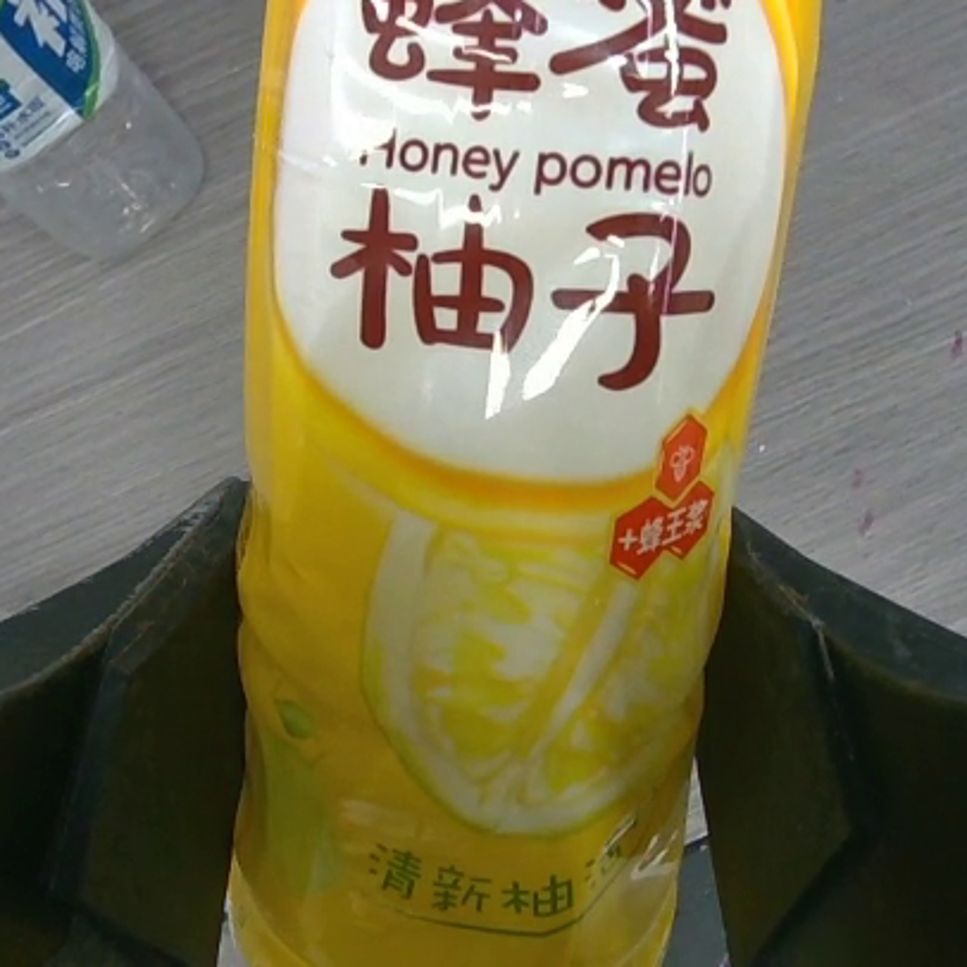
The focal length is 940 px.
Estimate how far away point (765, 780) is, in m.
0.099
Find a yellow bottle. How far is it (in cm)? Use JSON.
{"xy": [527, 351], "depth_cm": 8.4}
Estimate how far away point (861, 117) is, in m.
0.355
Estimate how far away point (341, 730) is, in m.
0.097
